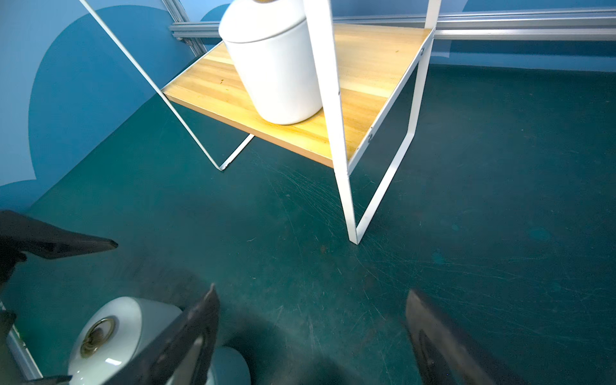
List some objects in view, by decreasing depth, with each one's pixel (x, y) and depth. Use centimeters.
white canister: [119, 331]; 21.1 cm
white canister: [268, 43]; 14.7 cm

